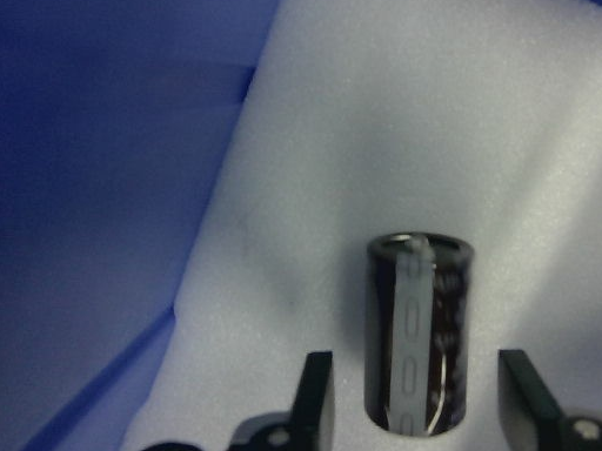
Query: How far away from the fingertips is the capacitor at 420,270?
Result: It measures 1.3 inches.
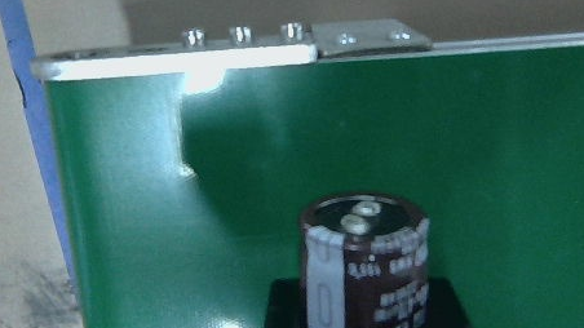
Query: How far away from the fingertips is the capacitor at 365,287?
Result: It measures 1.4 inches.
